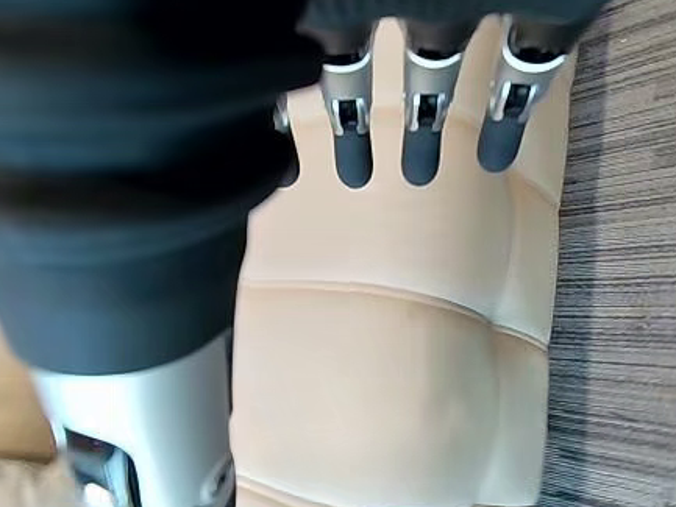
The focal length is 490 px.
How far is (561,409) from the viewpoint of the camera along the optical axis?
0.637 metres

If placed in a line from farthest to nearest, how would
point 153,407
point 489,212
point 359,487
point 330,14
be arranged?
1. point 489,212
2. point 359,487
3. point 330,14
4. point 153,407

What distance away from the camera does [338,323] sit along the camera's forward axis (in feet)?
1.353

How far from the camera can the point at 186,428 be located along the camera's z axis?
6.3 cm

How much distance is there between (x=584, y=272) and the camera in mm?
670

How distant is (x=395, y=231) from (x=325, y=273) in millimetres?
72

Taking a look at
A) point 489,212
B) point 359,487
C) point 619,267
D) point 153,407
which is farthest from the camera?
point 619,267

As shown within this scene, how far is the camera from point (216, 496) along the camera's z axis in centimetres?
7.4

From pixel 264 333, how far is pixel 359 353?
0.305ft

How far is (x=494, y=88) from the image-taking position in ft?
0.492

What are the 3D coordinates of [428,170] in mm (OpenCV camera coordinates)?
(34, -31, 187)

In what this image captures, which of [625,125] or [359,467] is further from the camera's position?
[625,125]

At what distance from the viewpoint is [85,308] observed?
0.166 ft

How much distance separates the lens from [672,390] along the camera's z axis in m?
0.577

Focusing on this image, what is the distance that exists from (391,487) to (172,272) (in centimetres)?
38.1

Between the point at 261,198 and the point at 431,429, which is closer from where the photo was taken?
the point at 261,198

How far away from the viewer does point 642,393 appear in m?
0.592

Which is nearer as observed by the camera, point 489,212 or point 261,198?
point 261,198

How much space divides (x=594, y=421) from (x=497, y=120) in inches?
22.95

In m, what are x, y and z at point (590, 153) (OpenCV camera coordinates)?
(0.356, -0.140, 0.712)

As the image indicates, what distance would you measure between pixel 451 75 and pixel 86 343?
0.125 metres

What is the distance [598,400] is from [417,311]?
345 millimetres

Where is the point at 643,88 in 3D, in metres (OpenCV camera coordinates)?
(0.417, -0.225, 0.695)
